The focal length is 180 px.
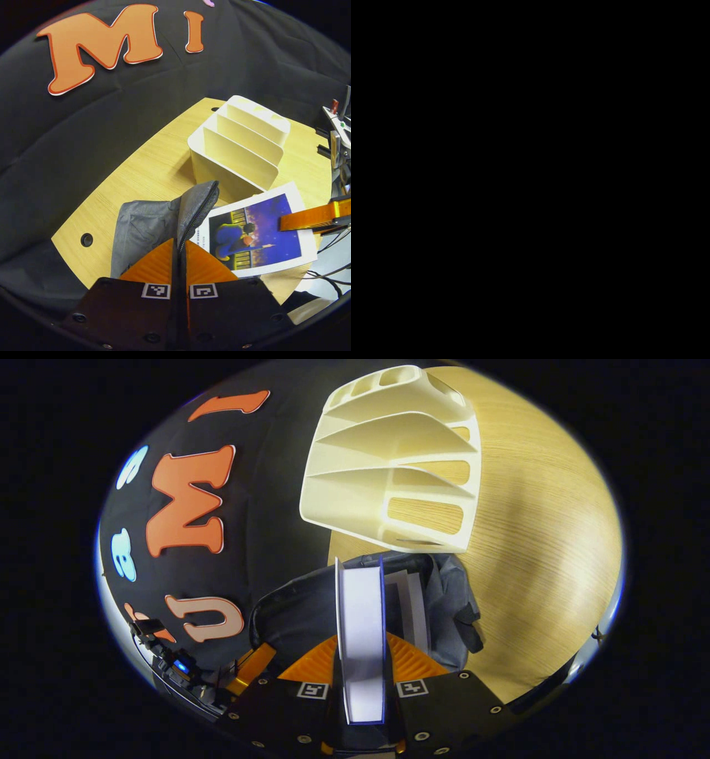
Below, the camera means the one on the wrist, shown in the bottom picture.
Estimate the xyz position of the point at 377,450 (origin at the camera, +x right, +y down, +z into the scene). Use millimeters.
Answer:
(44, -262, 295)

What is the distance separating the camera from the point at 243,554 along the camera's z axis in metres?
0.519

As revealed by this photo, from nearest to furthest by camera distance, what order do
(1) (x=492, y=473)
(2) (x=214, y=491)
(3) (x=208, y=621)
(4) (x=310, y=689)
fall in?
(4) (x=310, y=689) → (1) (x=492, y=473) → (2) (x=214, y=491) → (3) (x=208, y=621)

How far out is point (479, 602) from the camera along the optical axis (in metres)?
0.232

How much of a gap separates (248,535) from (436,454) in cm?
58.2

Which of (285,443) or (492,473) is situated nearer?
(492,473)

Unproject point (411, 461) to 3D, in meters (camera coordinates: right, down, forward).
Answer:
(0.111, -0.232, 0.290)

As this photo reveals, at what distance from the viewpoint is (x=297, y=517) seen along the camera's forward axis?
1.945 ft

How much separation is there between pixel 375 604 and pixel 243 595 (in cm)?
62.7

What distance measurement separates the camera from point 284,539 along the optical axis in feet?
1.937

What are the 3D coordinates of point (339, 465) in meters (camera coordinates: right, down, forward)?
(-0.032, -0.220, 0.305)

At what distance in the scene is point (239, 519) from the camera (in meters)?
0.470

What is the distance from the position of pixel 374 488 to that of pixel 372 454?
94 mm

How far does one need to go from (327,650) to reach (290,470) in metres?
0.626

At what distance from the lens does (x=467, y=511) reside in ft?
0.724

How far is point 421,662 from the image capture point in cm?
8.7

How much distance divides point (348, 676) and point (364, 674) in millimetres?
12

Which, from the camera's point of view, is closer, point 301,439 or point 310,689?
point 310,689

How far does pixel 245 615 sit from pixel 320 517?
572 millimetres

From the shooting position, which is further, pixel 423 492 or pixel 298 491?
pixel 298 491

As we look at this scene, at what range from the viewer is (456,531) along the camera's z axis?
245 millimetres

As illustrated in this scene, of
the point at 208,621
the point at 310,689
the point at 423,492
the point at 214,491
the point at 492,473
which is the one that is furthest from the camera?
the point at 208,621

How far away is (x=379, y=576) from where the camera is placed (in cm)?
12.3
